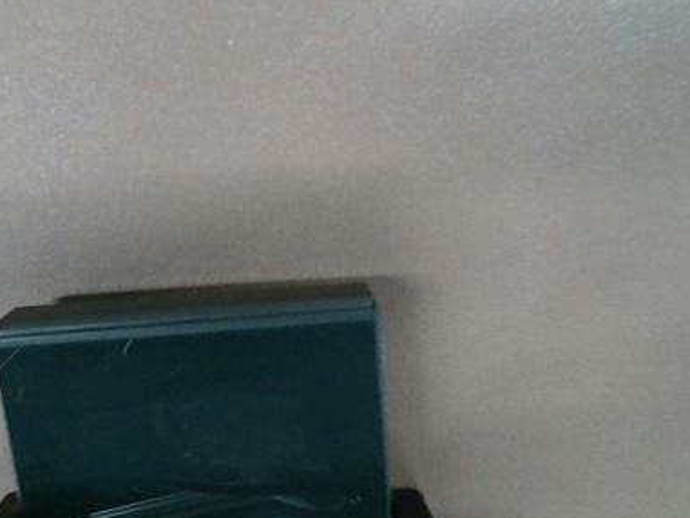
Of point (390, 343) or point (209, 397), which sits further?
point (390, 343)

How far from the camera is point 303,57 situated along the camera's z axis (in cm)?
13.1

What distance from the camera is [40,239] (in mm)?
138

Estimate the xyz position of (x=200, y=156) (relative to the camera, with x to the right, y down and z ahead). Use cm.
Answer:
(-2.8, -2.0, 13.5)

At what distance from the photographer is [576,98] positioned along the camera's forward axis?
134mm

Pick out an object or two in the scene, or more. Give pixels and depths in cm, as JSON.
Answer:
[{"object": "phone", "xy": [203, 473], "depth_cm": 12.7}]

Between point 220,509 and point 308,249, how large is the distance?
52mm

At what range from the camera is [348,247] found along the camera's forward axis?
0.139 meters

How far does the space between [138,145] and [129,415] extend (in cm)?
5.2

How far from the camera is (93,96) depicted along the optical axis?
0.132 meters

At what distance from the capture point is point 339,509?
13.0 centimetres

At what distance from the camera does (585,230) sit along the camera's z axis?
0.456 feet

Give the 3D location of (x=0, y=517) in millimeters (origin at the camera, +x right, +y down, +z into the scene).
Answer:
(-68, 52, 132)

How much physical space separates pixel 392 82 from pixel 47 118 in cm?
6.7

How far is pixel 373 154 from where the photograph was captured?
135mm

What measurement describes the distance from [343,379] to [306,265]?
2.6 centimetres
